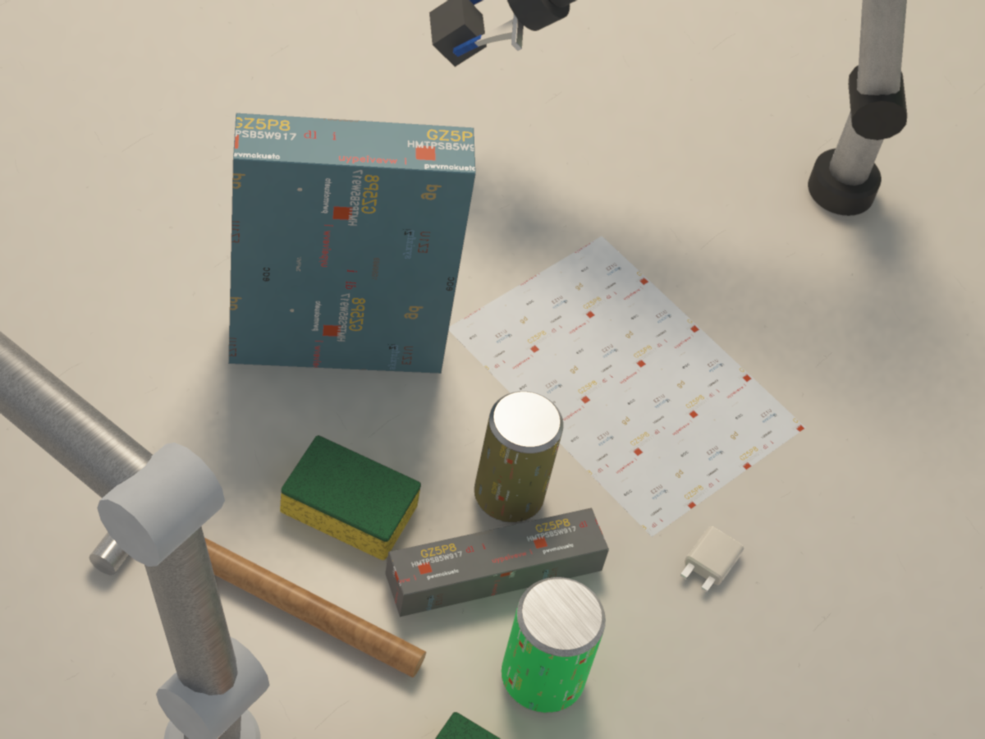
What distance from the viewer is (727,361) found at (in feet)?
6.172

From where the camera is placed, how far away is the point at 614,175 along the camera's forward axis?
2.014 m

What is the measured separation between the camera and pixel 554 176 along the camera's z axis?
6.571 ft

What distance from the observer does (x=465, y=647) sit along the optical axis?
1.654 meters

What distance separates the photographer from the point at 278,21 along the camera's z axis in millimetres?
2090

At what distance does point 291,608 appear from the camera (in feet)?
5.362

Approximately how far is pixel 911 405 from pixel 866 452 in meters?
0.082

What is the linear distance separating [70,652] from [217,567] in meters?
0.143

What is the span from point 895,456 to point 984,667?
0.231 meters

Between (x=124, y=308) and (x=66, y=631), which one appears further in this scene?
(x=124, y=308)

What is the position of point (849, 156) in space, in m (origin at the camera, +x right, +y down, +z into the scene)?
(0.372, -0.221, 1.970)

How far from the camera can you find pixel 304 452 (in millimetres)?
1709

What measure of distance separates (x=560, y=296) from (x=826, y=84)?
0.459 meters

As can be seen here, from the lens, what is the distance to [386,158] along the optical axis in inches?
62.95

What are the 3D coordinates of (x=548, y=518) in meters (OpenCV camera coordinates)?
(0.050, 0.133, 1.698)

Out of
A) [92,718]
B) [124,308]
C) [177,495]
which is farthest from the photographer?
[124,308]

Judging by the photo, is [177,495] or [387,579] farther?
[387,579]
